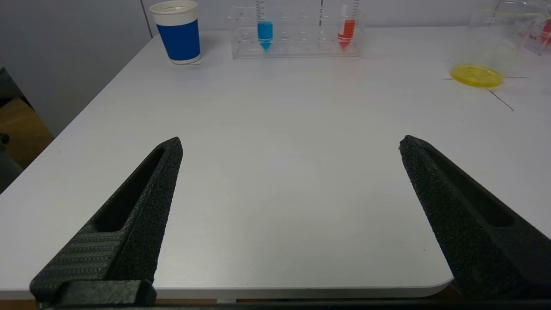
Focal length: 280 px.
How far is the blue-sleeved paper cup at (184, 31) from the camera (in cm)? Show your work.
Physical span ~ 6.3 cm
Edge pixels: (160, 33), (198, 30)
Apparent span = sqrt((198 - 160)**2 + (33 - 30)**2) = 38 px
Depth = focal length * physical span / apparent span = 280 * 6.3 / 38 = 46.4 cm
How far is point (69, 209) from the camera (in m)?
0.263
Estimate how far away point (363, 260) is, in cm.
21.8
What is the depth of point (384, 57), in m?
0.511
